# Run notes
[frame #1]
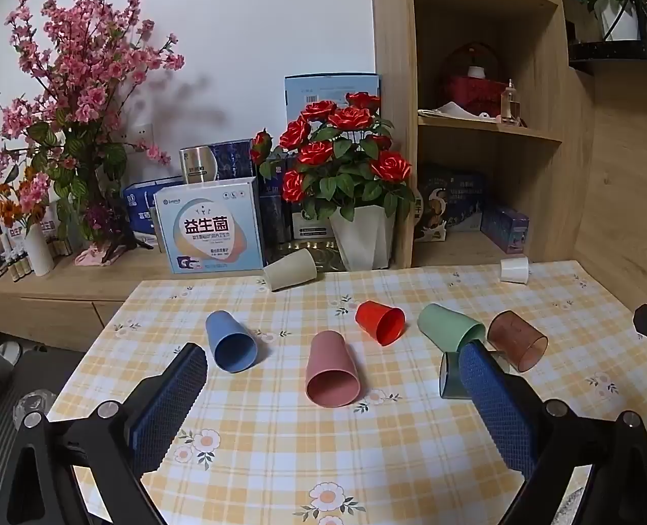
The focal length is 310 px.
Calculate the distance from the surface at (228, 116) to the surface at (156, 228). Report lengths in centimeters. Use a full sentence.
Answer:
The straight-line distance between the surface at (228, 116) and the surface at (156, 228) is 44.1 cm.
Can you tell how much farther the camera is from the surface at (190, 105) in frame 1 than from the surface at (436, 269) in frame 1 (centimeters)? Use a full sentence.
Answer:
The depth of the surface at (190, 105) in frame 1 exceeds that of the surface at (436, 269) in frame 1 by 15.1 cm.
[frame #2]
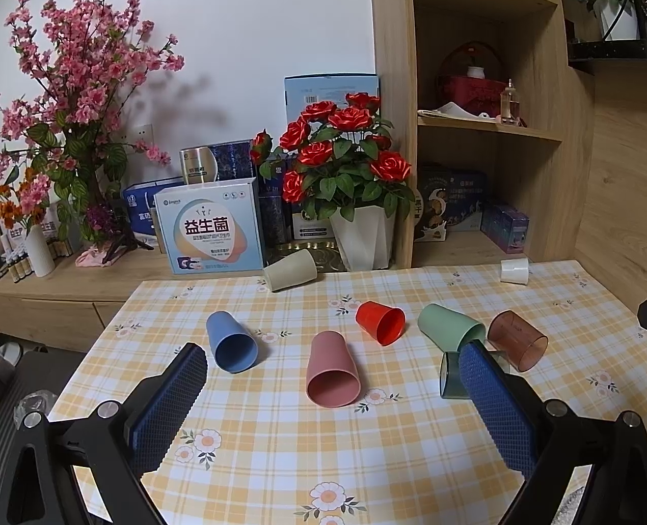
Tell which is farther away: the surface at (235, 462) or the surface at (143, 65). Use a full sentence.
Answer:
Checking the surface at (235, 462) against the surface at (143, 65), the farther from the camera turns out to be the surface at (143, 65).
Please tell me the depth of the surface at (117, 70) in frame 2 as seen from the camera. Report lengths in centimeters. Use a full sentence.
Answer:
The distance between the camera and the surface at (117, 70) in frame 2 comes out to 56.8 cm.
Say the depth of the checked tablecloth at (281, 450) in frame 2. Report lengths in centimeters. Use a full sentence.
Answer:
The z-distance from the camera to the checked tablecloth at (281, 450) in frame 2 is 33.5 cm.
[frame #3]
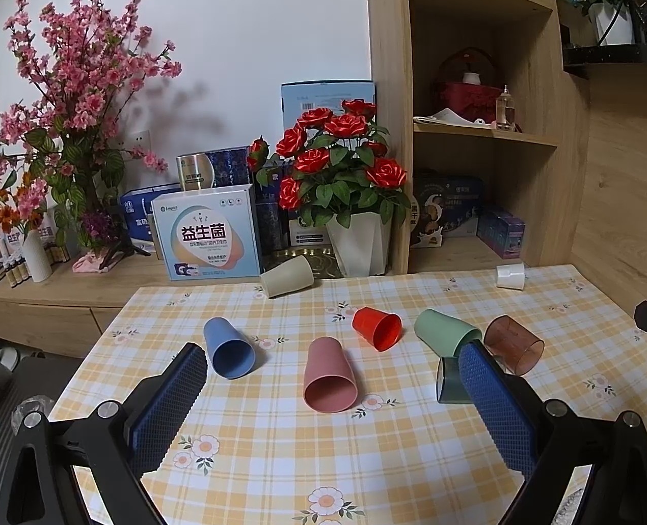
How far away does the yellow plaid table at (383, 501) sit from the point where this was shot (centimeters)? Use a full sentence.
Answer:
The photo places the yellow plaid table at (383, 501) at a depth of 26.8 cm.
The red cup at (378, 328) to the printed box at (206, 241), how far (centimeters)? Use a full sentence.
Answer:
The straight-line distance between the red cup at (378, 328) and the printed box at (206, 241) is 49.2 cm.
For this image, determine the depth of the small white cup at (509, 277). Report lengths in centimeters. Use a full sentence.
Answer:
Looking through the camera, the small white cup at (509, 277) is about 62.1 cm away.
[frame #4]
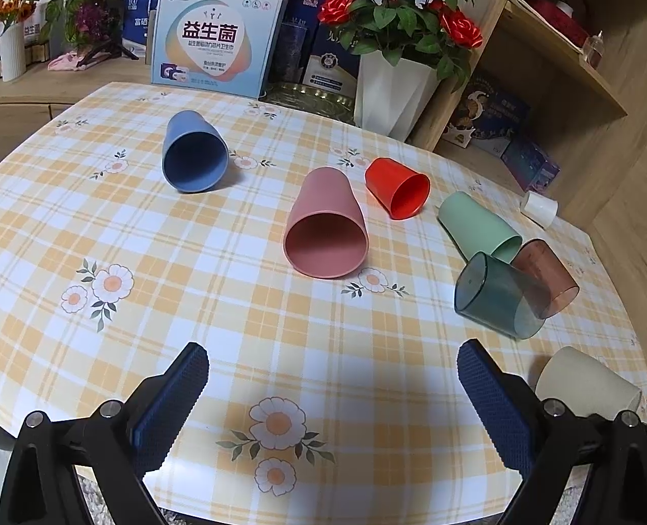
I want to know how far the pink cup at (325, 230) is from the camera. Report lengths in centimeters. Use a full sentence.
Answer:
The pink cup at (325, 230) appears at a camera distance of 31.1 cm.
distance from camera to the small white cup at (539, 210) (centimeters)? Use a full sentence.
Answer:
The photo places the small white cup at (539, 210) at a depth of 50.4 cm.
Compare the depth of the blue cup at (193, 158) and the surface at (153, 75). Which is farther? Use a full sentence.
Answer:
Between the blue cup at (193, 158) and the surface at (153, 75), the greater distance from the camera belongs to the surface at (153, 75).
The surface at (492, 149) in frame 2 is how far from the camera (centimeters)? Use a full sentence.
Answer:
The distance between the lens and the surface at (492, 149) in frame 2 is 89.9 cm.
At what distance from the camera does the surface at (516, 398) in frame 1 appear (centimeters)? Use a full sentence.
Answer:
The z-distance from the camera to the surface at (516, 398) in frame 1 is 7.3 cm.
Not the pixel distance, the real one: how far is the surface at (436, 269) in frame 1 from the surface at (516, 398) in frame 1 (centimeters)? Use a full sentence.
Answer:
A string stretched from the surface at (436, 269) in frame 1 to the surface at (516, 398) in frame 1 would measure 67.7 cm.
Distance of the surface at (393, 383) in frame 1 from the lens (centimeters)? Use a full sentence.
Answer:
The camera depth at the surface at (393, 383) in frame 1 is 42.5 cm.
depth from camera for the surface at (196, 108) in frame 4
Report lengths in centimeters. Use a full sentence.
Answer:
Seen from the camera, the surface at (196, 108) in frame 4 lies at a depth of 44.3 cm.
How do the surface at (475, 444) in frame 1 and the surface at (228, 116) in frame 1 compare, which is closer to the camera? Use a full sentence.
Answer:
Between the surface at (475, 444) in frame 1 and the surface at (228, 116) in frame 1, the lens is nearest to the surface at (475, 444) in frame 1.
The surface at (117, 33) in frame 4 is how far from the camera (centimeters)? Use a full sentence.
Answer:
The surface at (117, 33) in frame 4 sits 57.3 cm from the camera.
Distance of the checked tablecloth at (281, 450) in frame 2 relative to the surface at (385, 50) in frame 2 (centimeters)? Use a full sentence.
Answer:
The segment joining the surface at (385, 50) in frame 2 and the checked tablecloth at (281, 450) in frame 2 has a length of 87.4 cm.
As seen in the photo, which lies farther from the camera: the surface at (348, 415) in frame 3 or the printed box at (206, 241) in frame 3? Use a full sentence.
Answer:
Of the surface at (348, 415) in frame 3 and the printed box at (206, 241) in frame 3, the camera is farther from the printed box at (206, 241) in frame 3.
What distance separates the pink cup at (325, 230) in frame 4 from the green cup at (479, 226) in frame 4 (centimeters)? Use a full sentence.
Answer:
The distance of the pink cup at (325, 230) in frame 4 from the green cup at (479, 226) in frame 4 is about 18.1 cm.
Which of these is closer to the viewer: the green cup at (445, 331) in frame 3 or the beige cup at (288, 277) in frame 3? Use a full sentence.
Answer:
Comparing the green cup at (445, 331) in frame 3 and the beige cup at (288, 277) in frame 3, the smaller distance from the camera belongs to the green cup.
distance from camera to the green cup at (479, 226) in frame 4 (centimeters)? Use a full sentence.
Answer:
From where the picture was taken, the green cup at (479, 226) in frame 4 is about 33.2 cm away.
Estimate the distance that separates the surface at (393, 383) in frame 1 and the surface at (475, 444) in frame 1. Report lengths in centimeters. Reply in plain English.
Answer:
Straight-line distance, the surface at (393, 383) in frame 1 to the surface at (475, 444) in frame 1: 15.3 cm.
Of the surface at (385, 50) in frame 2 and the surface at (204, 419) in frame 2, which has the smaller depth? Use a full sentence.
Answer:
Measured from the camera, the closer of the surface at (385, 50) in frame 2 and the surface at (204, 419) in frame 2 is the surface at (204, 419) in frame 2.
